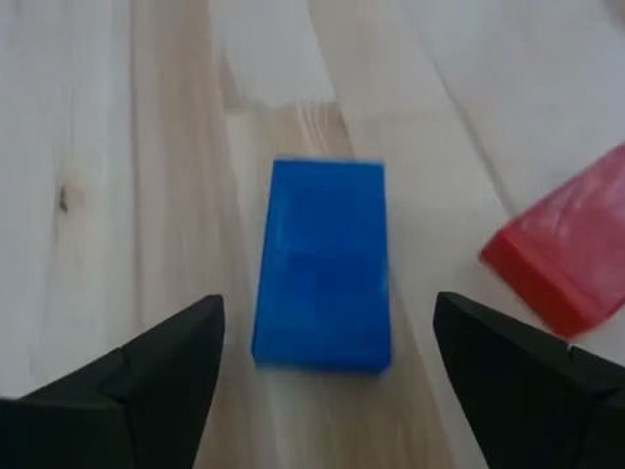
From where this photo was taken, how far away is point column 348, row 108? Give it in cm. The camera is separated from point column 348, row 108 by 16 centimetres.
Checking: how far is the blue block at column 322, row 261 from my camera right now? Give it in cm. The distance between the camera and the blue block at column 322, row 261 comes out to 11 centimetres.
What is the depth value of point column 589, row 29? Give it in cm. The estimated depth of point column 589, row 29 from the camera is 19 centimetres.
distance from camera to point column 150, row 341? Give it in cm. The camera depth at point column 150, row 341 is 8 centimetres.
In terms of distance to the camera, which is greater: point column 116, row 183 or point column 492, row 18? When point column 116, row 183 and point column 492, row 18 are compared by camera distance, the farther is point column 492, row 18.
Point column 150, row 341 and the blue block at column 322, row 261: distance? Give it in cm. A string stretched from point column 150, row 341 to the blue block at column 322, row 261 would measure 5 centimetres.
At what distance from the camera does point column 185, row 171 appear? Give it in cm. From the viewpoint of this photo, point column 185, row 171 is 15 centimetres away.
